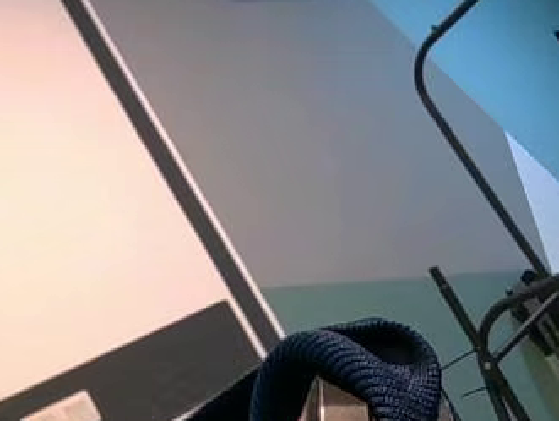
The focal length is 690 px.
the spot at column 433, row 371 depth from viewpoint: 8.9 centimeters
the spot at column 497, row 391/the spot at column 272, row 371 farther from lens: the spot at column 497, row 391
measured depth of the spot at column 348, row 393: 8.5 centimeters
the spot at column 363, row 389 depth from viewpoint: 8.4 centimeters
